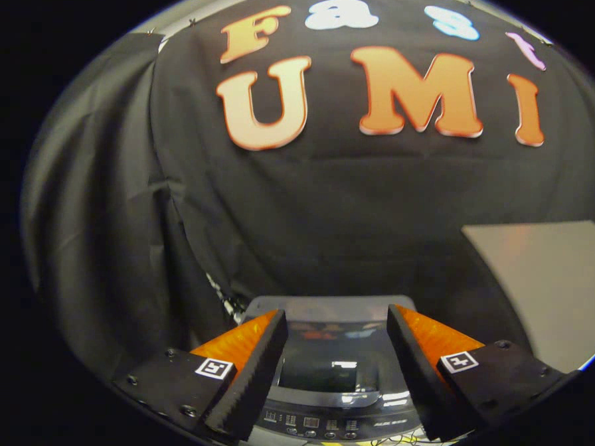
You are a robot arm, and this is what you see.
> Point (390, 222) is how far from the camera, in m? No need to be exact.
about 0.60 metres
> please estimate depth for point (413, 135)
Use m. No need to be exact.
about 0.46 metres
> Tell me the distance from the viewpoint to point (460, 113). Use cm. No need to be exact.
about 38 centimetres
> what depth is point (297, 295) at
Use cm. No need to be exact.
about 86 centimetres
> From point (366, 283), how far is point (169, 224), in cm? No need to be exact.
about 76 centimetres
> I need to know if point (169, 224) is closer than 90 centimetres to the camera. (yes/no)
yes
